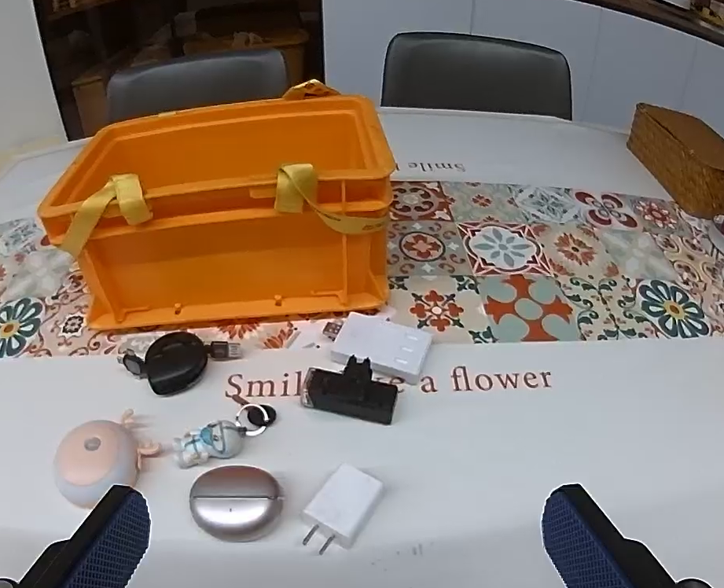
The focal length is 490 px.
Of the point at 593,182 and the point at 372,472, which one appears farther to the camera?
the point at 593,182

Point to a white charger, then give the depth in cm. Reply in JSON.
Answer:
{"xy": [343, 505], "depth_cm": 28.6}

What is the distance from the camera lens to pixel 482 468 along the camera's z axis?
0.329 meters

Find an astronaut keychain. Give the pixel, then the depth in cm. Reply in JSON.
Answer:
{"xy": [212, 442], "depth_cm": 31.7}

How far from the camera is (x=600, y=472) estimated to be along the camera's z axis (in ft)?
1.055

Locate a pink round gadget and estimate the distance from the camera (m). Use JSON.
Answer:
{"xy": [96, 464], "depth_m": 0.289}

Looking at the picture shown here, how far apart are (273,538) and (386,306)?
0.238 meters

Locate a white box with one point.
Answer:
(381, 347)

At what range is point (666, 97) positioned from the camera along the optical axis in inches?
50.26

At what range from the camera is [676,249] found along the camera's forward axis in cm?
55.2

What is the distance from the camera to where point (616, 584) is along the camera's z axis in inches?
2.84

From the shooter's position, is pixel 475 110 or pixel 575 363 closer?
pixel 575 363

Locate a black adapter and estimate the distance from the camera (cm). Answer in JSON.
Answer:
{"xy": [351, 395], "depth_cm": 34.8}

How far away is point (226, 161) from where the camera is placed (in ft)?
1.652

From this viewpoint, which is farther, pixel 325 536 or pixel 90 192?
pixel 90 192

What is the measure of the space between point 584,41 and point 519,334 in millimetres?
1192

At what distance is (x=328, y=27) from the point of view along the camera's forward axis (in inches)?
44.48

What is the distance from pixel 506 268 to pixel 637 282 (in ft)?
0.537

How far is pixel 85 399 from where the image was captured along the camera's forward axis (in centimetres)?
36.7

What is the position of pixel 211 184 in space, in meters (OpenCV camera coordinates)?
(-0.110, -0.083, 0.341)

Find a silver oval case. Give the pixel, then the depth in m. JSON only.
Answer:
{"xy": [237, 503], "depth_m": 0.278}

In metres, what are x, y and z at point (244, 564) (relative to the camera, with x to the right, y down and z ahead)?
(-0.076, 0.173, 0.272)

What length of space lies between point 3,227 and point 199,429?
21.71 inches
